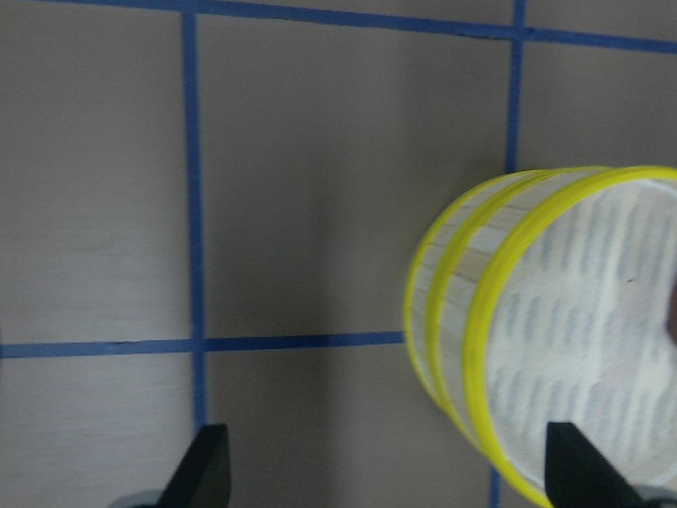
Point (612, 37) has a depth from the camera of 41 centimeters.
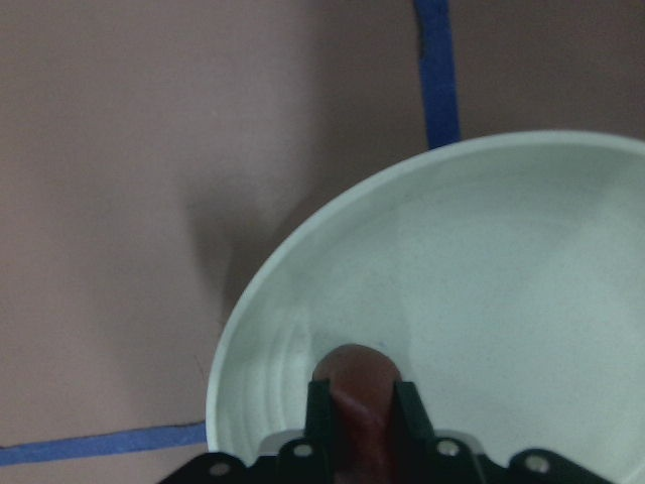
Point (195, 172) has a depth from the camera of 15 centimeters.
